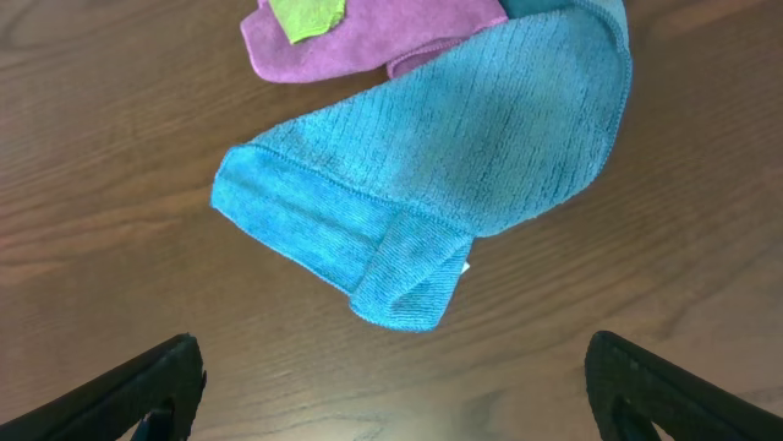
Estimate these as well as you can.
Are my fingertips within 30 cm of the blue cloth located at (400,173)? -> Yes.
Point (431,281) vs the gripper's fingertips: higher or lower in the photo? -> Higher.
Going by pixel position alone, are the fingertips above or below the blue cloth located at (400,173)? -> Below.
